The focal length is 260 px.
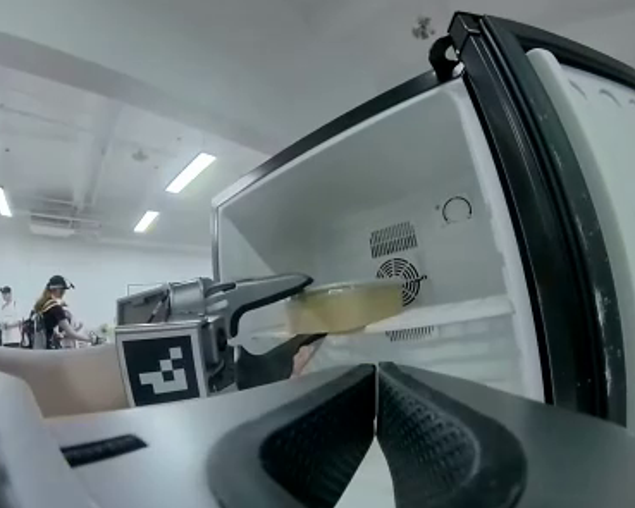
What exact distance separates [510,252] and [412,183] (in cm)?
21.4

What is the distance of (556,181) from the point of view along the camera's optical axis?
3.81 inches

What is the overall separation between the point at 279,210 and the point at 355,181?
0.130 meters

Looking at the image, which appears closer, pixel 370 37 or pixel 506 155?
pixel 506 155

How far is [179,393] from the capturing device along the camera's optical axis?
15.7 cm

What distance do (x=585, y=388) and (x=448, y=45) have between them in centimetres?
25.3

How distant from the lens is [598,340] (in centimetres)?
8.1

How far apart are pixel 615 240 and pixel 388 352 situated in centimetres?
38.4

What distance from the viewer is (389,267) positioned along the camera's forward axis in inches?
16.52

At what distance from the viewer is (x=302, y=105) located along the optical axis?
6.224 ft

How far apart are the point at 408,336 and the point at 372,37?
275.3 centimetres

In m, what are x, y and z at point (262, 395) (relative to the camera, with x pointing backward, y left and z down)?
(-0.084, 0.020, 0.047)

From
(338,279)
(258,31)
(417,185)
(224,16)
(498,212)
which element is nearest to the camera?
(498,212)

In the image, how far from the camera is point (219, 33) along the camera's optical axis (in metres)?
1.389

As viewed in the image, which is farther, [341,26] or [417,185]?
[341,26]

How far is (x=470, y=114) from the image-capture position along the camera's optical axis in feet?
0.542

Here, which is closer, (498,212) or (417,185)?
(498,212)

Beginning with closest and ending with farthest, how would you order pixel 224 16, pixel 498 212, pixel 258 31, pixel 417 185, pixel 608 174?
1. pixel 608 174
2. pixel 498 212
3. pixel 417 185
4. pixel 224 16
5. pixel 258 31

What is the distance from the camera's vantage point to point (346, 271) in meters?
0.484

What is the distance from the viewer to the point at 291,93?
182.4cm

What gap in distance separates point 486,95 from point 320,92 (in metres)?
2.344

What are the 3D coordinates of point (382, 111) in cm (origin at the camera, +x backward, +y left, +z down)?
(-21.4, -5.6, -13.2)

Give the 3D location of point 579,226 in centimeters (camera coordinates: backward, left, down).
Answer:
(-9.0, -13.0, -1.2)
